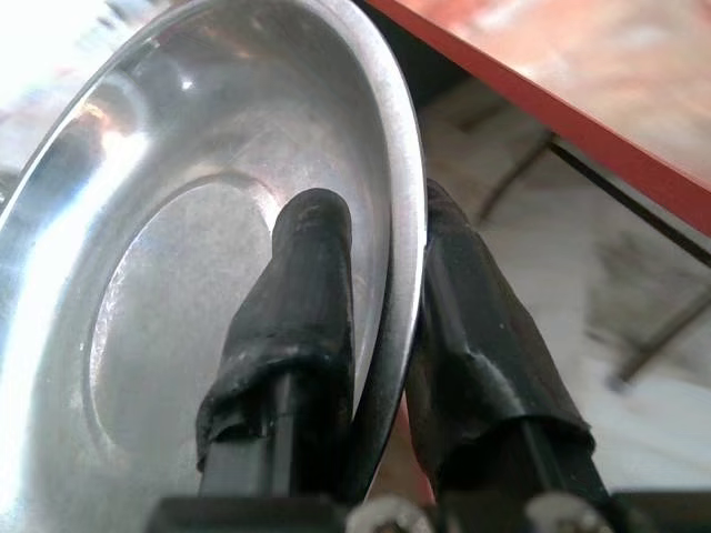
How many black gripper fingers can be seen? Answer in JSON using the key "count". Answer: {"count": 2}
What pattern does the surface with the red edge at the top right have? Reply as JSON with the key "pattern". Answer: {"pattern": "blotchy, marble-like"}
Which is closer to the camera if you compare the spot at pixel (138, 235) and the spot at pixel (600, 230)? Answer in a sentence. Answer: Out of the spot at pixel (138, 235) and the spot at pixel (600, 230), closest to the camera is the spot at pixel (138, 235).
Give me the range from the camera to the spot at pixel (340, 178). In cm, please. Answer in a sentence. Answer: In this image, the depth of the spot at pixel (340, 178) is roughly 11.7 centimeters.
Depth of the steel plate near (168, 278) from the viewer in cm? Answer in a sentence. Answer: The camera sees the steel plate near (168, 278) at a depth of 15.2 centimeters.
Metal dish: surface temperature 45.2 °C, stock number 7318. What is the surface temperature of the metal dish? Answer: 45.2 °C
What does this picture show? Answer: A black gripper is holding a shiny metal dish by its rim, beside a red-edged surface and above a pale floor.
